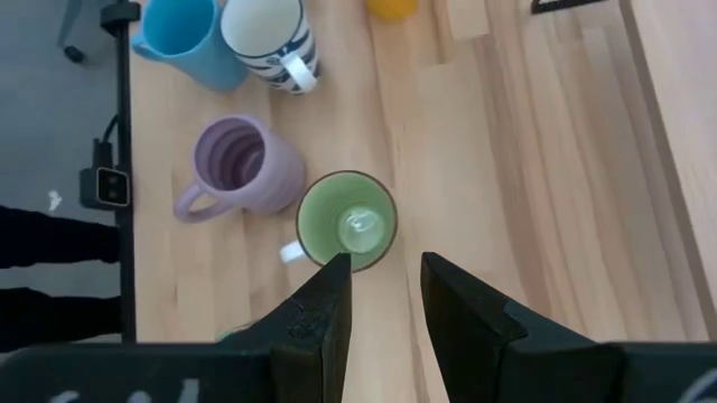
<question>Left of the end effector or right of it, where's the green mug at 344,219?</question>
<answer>left</answer>
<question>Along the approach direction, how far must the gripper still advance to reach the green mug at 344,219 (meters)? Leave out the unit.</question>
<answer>0.279</answer>
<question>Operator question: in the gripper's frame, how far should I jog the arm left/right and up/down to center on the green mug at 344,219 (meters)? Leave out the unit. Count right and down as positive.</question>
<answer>[-0.023, 0.104]</answer>
